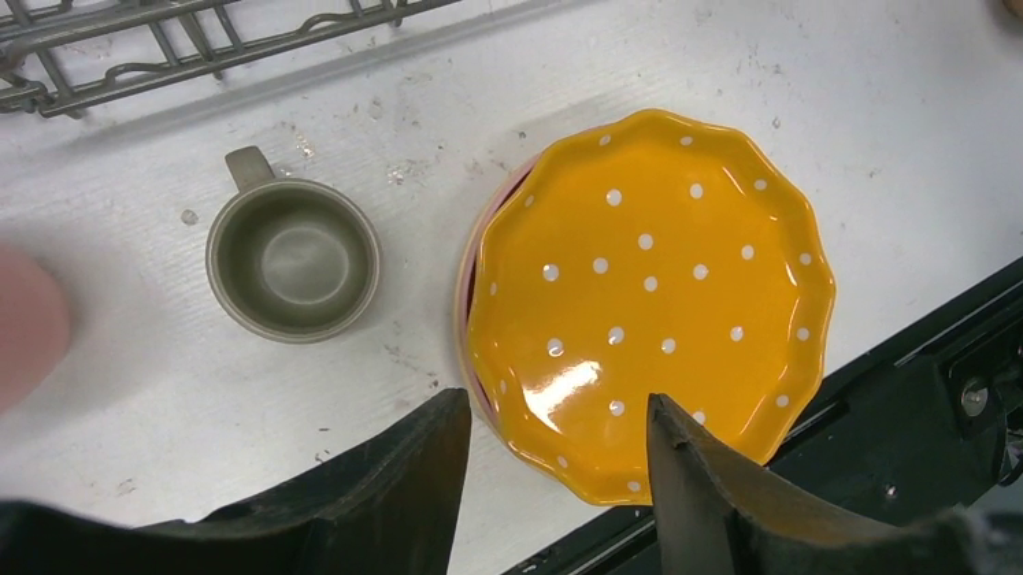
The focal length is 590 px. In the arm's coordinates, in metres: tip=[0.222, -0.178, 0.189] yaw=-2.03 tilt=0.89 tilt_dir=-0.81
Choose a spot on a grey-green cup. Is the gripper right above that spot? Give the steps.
Grey-green cup: pixel (292, 247)
Going straight down, the gripper lands at: (455, 354)
Offset right in the image ~ -0.069 m
Offset up in the image ~ 0.050 m
Image right, in the arm's axes = (cos(yaw), sin(yaw)) = (cos(-2.03), sin(-2.03)) = (-0.443, -0.896)
Image up, in the arm's axes = (-sin(yaw), cos(yaw)) = (0.896, -0.443)
Move = offset right * image right + offset up * image up = -0.069 * (-0.443, -0.896) + 0.050 * (0.896, -0.443) = (0.075, 0.040) m
New position = tip + move = (0.222, -0.178) + (0.075, 0.040) = (0.297, -0.138) m
Length of the move = sqrt(0.075**2 + 0.040**2) = 0.085 m
Lined up (within 0.02 m)? 0.085 >= 0.02, so no
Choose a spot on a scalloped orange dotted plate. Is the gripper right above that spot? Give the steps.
Scalloped orange dotted plate: pixel (655, 290)
Going straight down, the gripper lands at: (455, 354)
Offset right in the image ~ 0.102 m
Offset up in the image ~ 0.029 m
Image right, in the arm's axes = (cos(yaw), sin(yaw)) = (cos(-2.03), sin(-2.03)) = (-0.443, -0.896)
Image up, in the arm's axes = (-sin(yaw), cos(yaw)) = (0.896, -0.443)
Move = offset right * image right + offset up * image up = 0.102 * (-0.443, -0.896) + 0.029 * (0.896, -0.443) = (-0.019, -0.104) m
New position = tip + move = (0.222, -0.178) + (-0.019, -0.104) = (0.203, -0.282) m
Length of the move = sqrt((-0.019)**2 + (-0.104)**2) = 0.106 m
Lined up (within 0.02 m)? 0.106 >= 0.02, so no
